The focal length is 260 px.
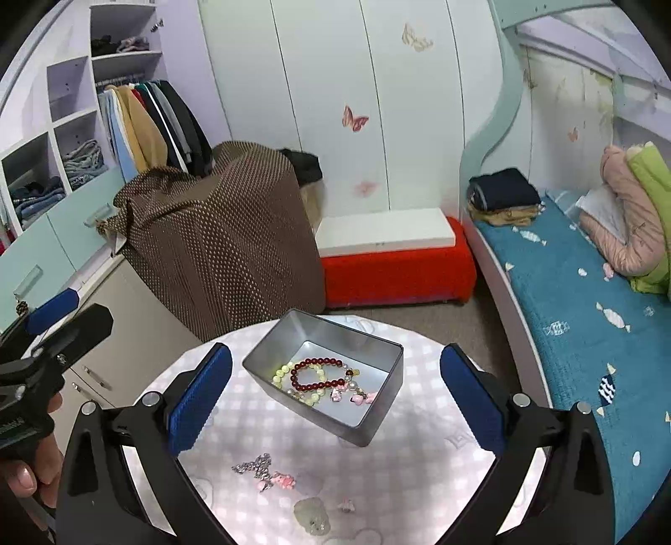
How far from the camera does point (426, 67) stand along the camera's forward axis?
32.32 inches

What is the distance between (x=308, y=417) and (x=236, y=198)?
23.01 inches

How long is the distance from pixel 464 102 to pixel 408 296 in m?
0.97

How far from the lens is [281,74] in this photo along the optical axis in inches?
36.18

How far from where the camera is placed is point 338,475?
19.7 cm

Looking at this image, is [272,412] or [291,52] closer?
[272,412]

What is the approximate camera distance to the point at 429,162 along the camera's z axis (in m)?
1.11

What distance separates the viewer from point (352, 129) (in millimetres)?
1070

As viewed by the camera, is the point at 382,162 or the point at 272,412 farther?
the point at 382,162

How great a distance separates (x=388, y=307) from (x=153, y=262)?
3.530 ft

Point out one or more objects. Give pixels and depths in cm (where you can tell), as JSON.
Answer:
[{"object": "dark red bead bracelet", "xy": [319, 373]}, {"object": "pale green bead bracelet", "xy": [284, 371]}, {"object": "round table", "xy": [420, 482], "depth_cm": 17.3}, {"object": "pink charm", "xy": [285, 482], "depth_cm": 19.3}, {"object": "grey metal tin", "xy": [378, 403], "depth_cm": 20.3}, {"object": "pale green stone", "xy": [310, 514]}]

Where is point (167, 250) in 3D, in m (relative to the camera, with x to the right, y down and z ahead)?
(-0.512, -0.068, 0.670)

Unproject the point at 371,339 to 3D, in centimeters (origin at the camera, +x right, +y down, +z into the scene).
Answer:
(3.6, 6.6, 25.0)

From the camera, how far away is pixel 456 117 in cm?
94.0

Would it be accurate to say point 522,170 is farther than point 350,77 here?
Yes

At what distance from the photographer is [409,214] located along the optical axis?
48.32 inches

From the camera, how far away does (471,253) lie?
103.8cm

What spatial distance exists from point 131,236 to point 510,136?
1.65m
